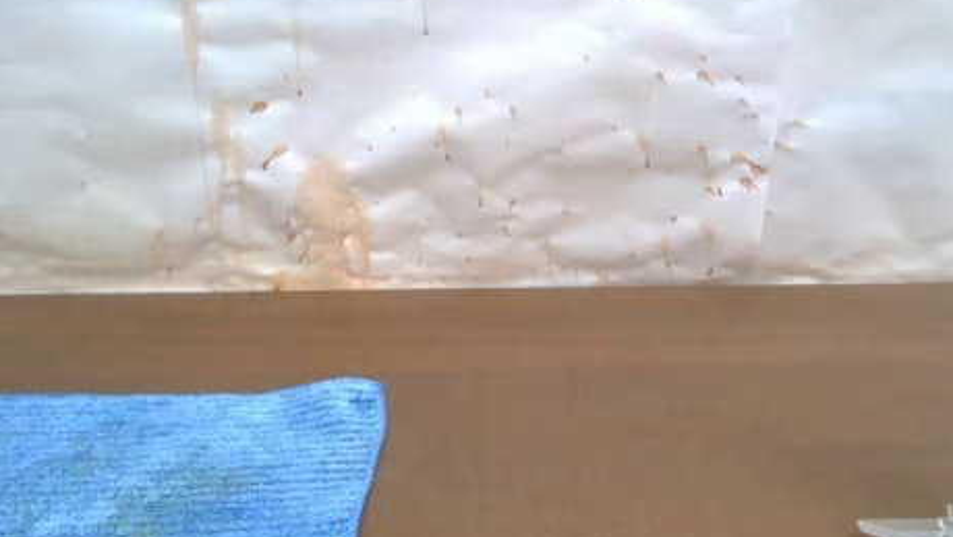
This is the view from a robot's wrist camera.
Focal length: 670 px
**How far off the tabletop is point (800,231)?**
49 mm

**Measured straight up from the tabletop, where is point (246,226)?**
57 mm

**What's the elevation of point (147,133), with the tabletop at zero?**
136 mm

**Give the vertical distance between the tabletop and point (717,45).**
205 mm

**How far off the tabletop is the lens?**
253 mm

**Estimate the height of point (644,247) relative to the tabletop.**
35 mm

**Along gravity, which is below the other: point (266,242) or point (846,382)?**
point (846,382)

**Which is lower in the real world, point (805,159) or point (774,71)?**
point (805,159)

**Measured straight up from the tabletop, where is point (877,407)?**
0 mm

